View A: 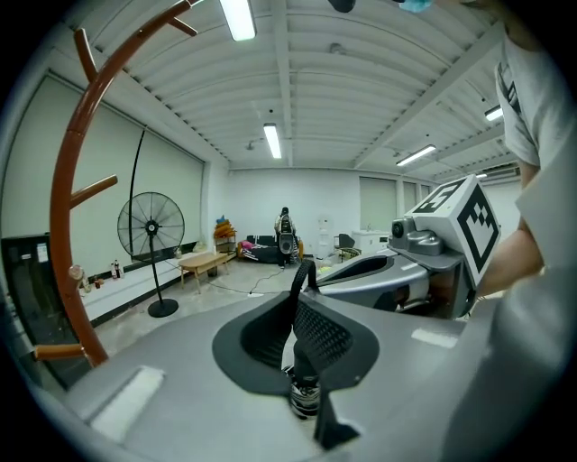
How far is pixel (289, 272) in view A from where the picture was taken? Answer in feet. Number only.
8.8

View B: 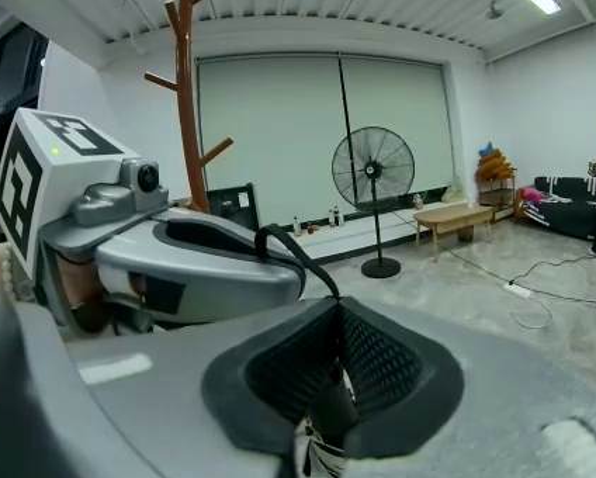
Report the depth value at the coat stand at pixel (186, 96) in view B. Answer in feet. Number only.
1.2

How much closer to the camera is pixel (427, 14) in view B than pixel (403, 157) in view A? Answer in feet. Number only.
5.0

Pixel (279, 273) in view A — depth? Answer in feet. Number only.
8.7

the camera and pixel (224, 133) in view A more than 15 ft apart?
no

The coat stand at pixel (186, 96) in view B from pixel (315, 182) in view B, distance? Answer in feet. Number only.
6.8

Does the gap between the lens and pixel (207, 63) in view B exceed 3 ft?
yes

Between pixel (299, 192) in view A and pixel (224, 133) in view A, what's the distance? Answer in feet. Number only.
7.7

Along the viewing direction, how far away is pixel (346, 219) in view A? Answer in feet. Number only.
12.2

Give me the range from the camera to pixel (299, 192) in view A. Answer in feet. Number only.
12.2

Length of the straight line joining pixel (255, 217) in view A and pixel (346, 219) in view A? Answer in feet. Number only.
8.5

